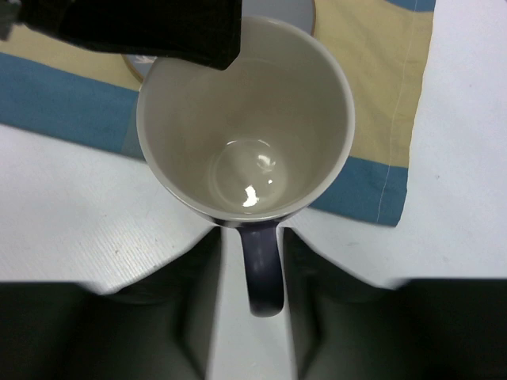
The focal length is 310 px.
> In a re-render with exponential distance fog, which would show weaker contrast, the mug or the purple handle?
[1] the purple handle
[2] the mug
[2] the mug
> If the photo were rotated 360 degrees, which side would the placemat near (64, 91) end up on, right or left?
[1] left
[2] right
[1] left
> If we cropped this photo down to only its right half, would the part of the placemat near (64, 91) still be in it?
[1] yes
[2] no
[2] no
